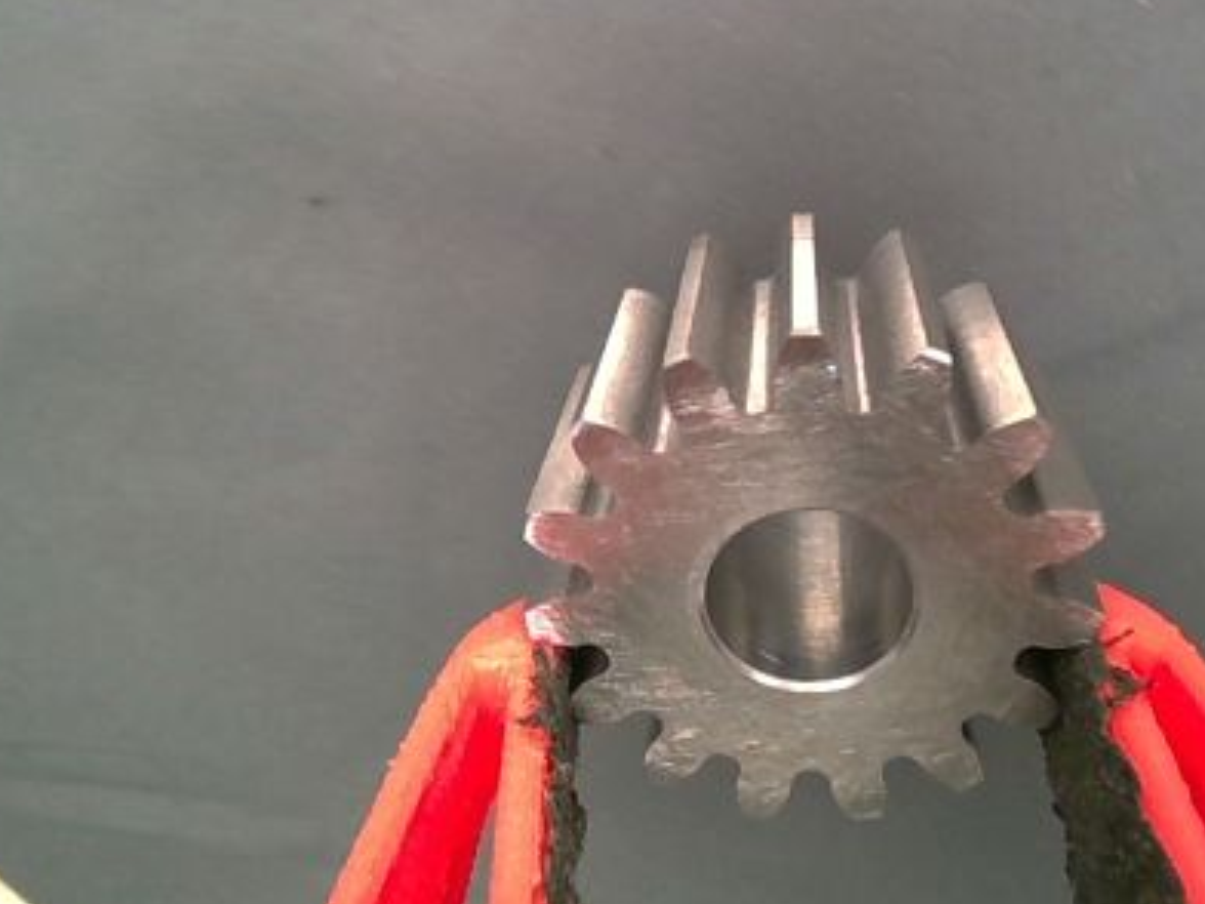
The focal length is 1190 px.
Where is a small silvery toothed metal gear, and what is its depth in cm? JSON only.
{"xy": [809, 496], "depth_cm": 7.9}
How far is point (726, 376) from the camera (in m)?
0.078
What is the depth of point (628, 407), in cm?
8.1
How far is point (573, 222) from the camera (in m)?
0.183
